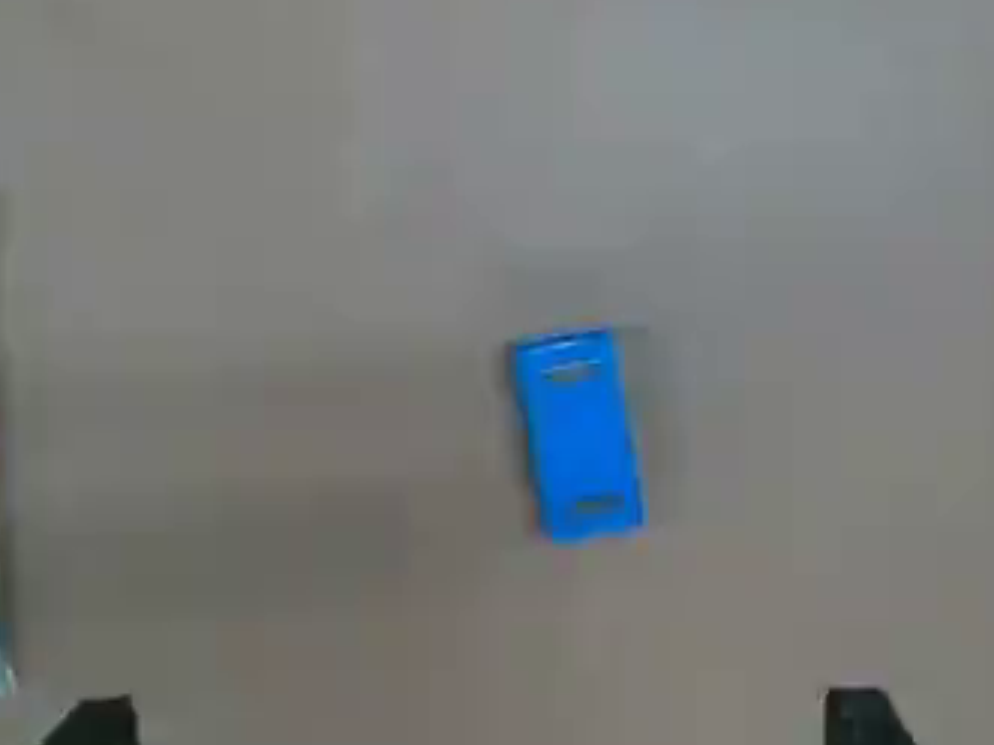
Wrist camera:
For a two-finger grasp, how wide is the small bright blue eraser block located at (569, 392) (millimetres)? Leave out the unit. 56
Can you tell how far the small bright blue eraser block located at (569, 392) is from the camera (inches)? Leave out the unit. 24.2
